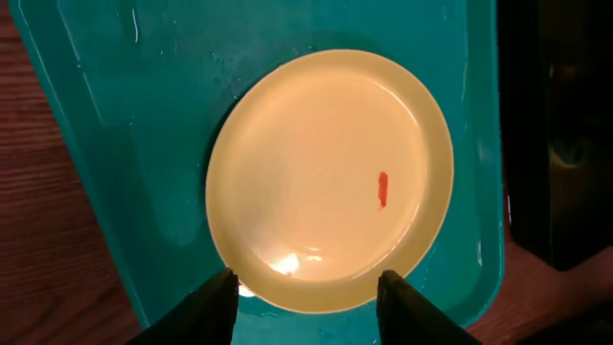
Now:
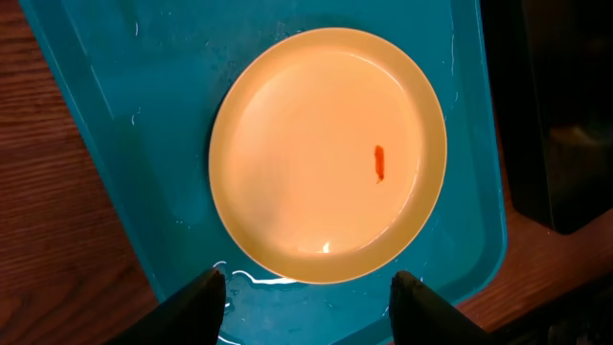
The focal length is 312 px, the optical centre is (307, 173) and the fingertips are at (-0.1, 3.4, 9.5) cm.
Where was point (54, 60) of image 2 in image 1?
[42, 66]
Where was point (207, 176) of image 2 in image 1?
[203, 196]
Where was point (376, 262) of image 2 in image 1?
[371, 292]
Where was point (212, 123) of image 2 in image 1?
[212, 140]
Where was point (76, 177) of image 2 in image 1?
[59, 191]
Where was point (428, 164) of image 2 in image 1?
[432, 193]
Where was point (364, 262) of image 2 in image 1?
[359, 292]
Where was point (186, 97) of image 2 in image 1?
[185, 110]
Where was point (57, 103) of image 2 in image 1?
[44, 111]
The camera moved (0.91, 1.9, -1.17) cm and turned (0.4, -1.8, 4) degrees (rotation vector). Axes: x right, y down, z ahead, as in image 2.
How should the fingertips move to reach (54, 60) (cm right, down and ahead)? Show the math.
Match in image 1: (42, 66)
Lens distortion: small
Without the rotation = (42, 66) rotated by (-0.4, 1.8, -4) degrees = (52, 89)
Disparity in y = 89 - 60 = 29 px
Pixels from centre = 89 - 173 = -84 px
Depth = (focal length * move down - pixels from centre * move ahead) / disparity = (312 * 1.9 - (-84) * (-1.17)) / 29 = (592.8 - 98.28) / 29 = 494.52 / 29 = 17.1 cm
Right of the camera: about -14.1 cm
Down from the camera: about -6.3 cm
Offset = (right, down, depth) - fingertips = (-14.1, -6.3, 17.1) - (-0.1, 3.4, 9.5) = (-14.0, -9.7, 7.6) cm
Between the fingers? no
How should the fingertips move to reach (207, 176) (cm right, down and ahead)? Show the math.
Match in image 1: (203, 196)
Lens distortion: small
Without the rotation = (203, 196) rotated by (-0.4, 1.8, -4) degrees = (216, 205)
Disparity in y = 205 - 176 = 29 px
Pixels from centre = 205 - 173 = 32 px
Depth = (focal length * move down - pixels from centre * move ahead) / disparity = (312 * 1.9 - 32 * (-1.17)) / 29 = (592.8 - (-37.44)) / 29 = 630.24 / 29 = 21.7 cm
Right of the camera = (x - centre x) * depth / focal length = (207 - 307) * 21.7 / 312 = -7.0 cm
Down from the camera = (y - centre y) * depth / focal length = (176 - 173) * 21.7 / 312 = 0.2 cm
Offset = (right, down, depth) - fingertips = (-7.0, 0.2, 21.7) - (-0.1, 3.4, 9.5) = (-6.9, -3.2, 12.2) cm
Between the fingers? no
